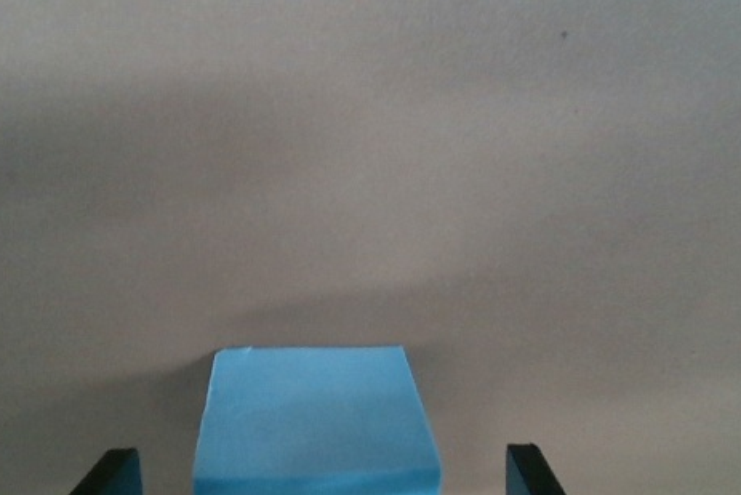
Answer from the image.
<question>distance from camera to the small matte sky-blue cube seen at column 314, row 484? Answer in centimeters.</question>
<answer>The small matte sky-blue cube seen at column 314, row 484 lies at roughly 14.4 centimetres from the camera.</answer>
